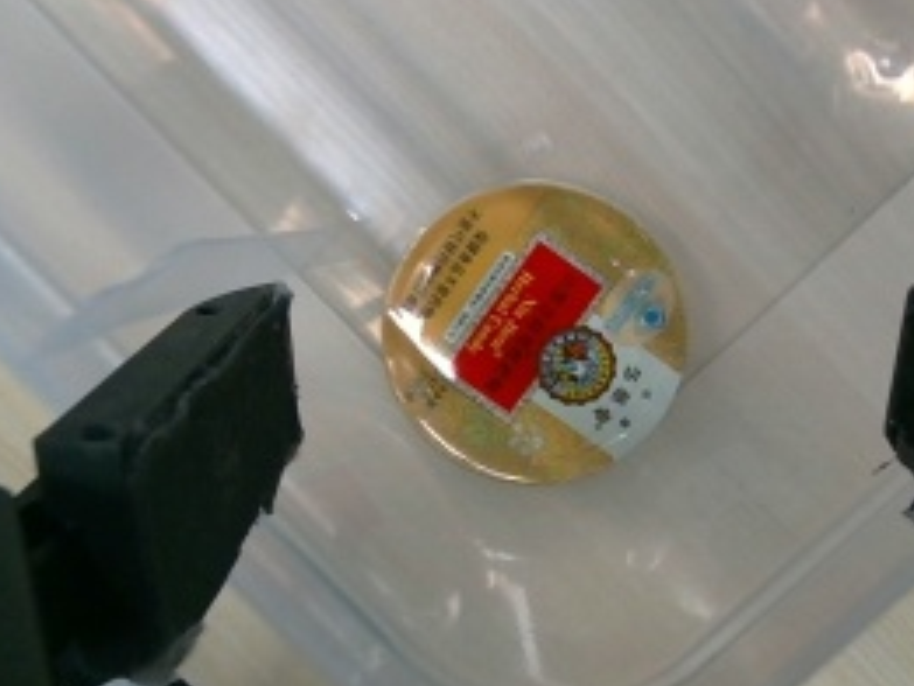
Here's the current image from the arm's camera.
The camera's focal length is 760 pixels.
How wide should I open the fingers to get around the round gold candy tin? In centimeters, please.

6.7

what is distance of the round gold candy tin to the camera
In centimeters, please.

16.9

